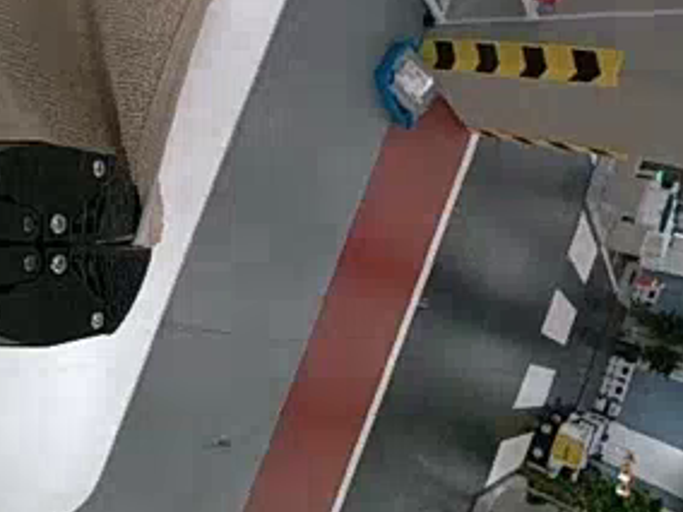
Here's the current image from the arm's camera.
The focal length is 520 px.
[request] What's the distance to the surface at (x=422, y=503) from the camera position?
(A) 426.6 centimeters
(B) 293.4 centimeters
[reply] (A)
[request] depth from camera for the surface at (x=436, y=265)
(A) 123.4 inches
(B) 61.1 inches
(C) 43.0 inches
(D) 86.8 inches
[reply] (A)
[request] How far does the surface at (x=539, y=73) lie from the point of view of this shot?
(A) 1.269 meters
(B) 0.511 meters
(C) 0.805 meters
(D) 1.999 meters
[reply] (D)
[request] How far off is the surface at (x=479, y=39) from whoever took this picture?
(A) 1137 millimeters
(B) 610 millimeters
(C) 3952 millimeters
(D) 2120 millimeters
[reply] (D)
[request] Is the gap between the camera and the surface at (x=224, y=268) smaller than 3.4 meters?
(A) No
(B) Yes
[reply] (B)
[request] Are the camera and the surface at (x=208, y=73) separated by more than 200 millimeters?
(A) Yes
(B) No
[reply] (A)
